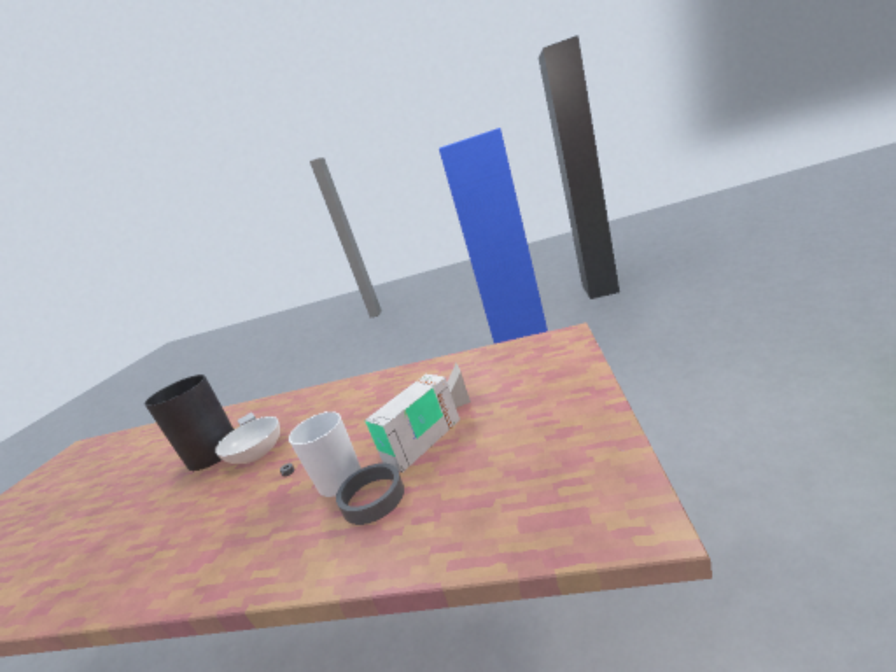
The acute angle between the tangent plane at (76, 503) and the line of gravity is 90 degrees.
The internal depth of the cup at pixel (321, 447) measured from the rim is 9.7cm.
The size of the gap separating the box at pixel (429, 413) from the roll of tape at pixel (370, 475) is 1.1cm.
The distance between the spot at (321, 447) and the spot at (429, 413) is 16.6cm.
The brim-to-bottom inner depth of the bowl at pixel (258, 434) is 3.2cm.
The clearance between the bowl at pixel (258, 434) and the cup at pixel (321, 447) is 16.4cm.
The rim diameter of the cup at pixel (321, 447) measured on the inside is 7.4cm.
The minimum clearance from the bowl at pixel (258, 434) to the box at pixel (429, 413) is 25.6cm.
